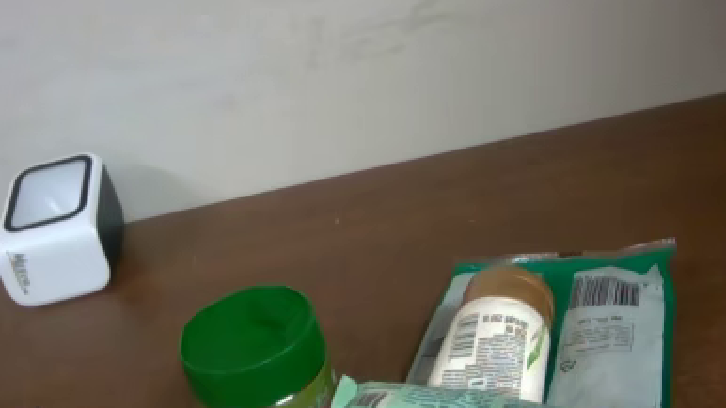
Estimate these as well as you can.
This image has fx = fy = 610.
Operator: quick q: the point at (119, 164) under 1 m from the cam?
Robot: yes
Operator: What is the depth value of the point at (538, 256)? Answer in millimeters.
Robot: 417 mm
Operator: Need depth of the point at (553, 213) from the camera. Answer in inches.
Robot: 19.2 in
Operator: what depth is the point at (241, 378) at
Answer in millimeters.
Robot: 254 mm
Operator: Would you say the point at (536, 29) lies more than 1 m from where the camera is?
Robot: no
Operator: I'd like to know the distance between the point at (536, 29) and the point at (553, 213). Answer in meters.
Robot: 0.200 m
